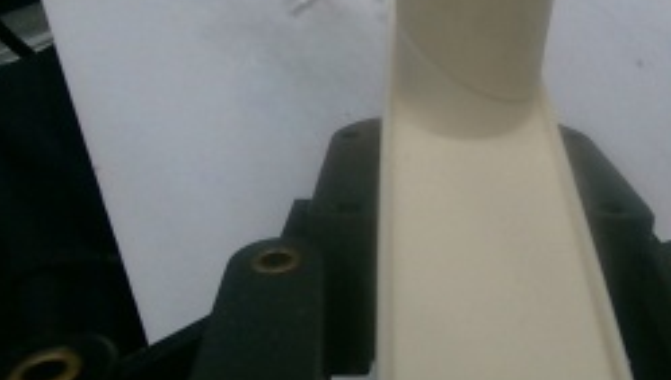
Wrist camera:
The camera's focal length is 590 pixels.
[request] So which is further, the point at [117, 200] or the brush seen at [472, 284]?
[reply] The point at [117, 200].
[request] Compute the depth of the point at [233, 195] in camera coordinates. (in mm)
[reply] Roughly 216 millimetres.
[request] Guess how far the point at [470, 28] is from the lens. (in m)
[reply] Roughly 0.083 metres.
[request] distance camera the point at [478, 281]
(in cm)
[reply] Roughly 7.4 centimetres.
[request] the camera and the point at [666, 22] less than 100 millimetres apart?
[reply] No.
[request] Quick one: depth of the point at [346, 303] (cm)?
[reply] Roughly 8.0 centimetres.
